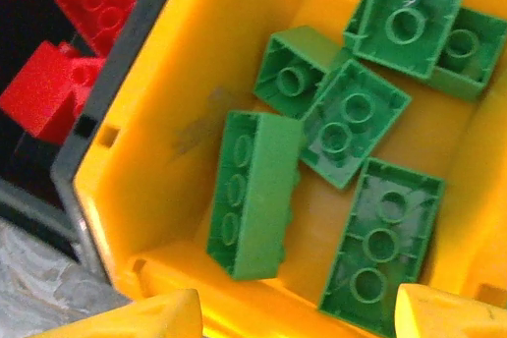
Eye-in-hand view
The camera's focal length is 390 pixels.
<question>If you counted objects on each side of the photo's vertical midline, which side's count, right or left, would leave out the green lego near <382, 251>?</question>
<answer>left</answer>
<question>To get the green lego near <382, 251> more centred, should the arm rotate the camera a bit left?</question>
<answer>no</answer>
